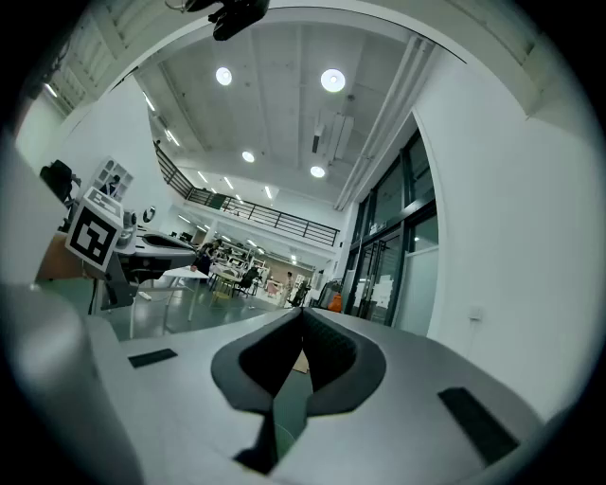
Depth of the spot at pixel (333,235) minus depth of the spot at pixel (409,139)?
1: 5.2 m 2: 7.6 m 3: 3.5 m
3: 3.5 m
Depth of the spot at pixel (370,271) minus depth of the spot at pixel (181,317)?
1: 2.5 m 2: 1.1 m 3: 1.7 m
2: 1.1 m
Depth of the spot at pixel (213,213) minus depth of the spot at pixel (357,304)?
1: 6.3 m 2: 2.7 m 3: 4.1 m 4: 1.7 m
2: 2.7 m
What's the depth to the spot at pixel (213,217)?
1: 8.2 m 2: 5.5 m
2: 5.5 m
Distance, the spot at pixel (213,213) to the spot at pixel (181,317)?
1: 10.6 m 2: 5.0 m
2: 5.0 m
